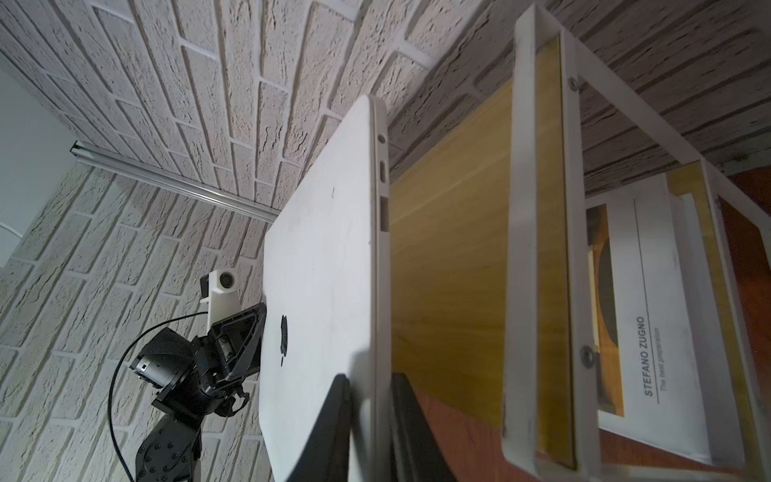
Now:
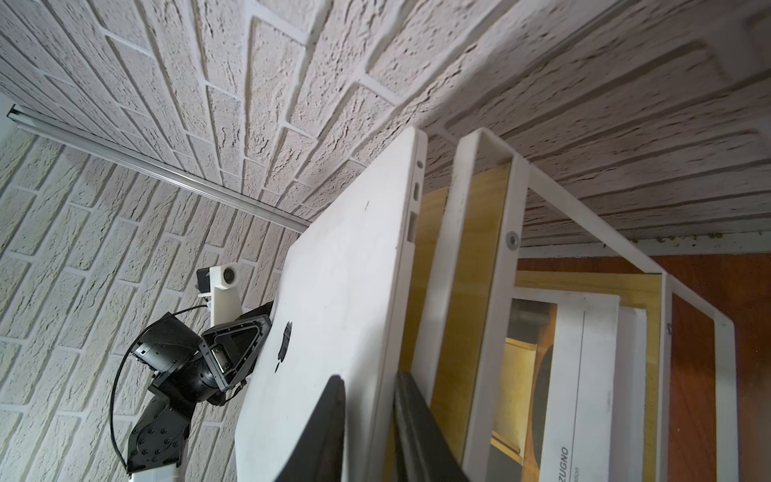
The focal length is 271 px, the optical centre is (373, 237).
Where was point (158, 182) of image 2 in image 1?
[196, 202]
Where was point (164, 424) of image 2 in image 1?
moved
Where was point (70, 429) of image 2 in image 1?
[116, 444]
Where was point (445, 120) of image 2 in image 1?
[474, 77]
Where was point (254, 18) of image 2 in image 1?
[313, 3]
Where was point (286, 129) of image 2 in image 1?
[325, 117]
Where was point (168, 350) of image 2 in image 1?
moved
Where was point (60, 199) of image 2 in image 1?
[111, 220]
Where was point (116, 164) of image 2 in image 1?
[159, 188]
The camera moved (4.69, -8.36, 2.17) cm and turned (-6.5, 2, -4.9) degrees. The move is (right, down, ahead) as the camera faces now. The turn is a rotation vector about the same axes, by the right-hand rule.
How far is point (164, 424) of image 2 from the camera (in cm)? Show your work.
Same point in image 1: it moved, so can't triangulate
Estimated depth ≈ 34.6 cm
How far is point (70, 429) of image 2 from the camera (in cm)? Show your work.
Same point in image 1: (116, 444)
Lens distortion: small, but non-square pixels can throw off triangulation
Estimated depth ≈ 56.0 cm
